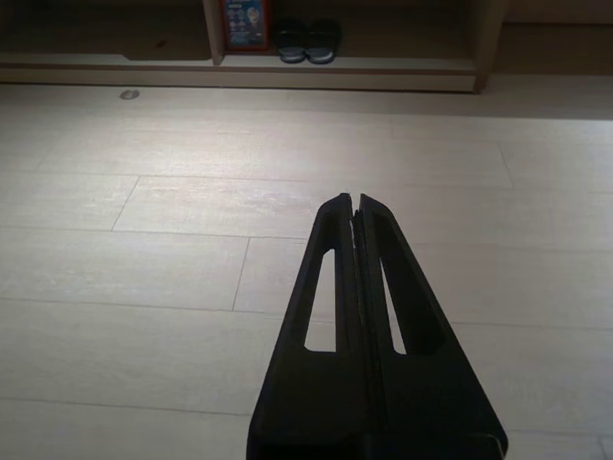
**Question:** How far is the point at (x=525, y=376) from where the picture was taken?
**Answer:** 31 in.

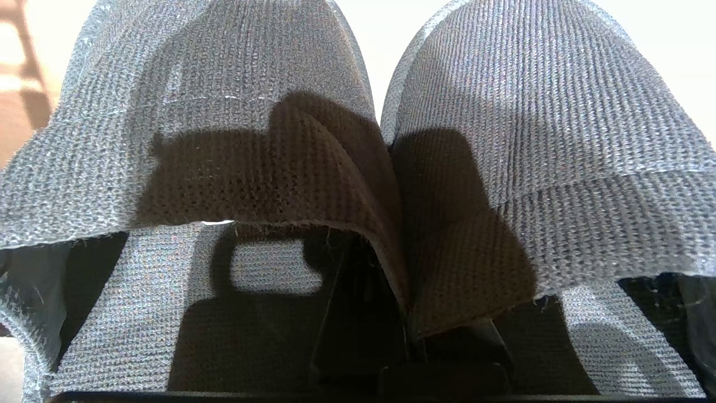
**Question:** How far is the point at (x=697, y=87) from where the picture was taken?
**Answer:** 16 in.

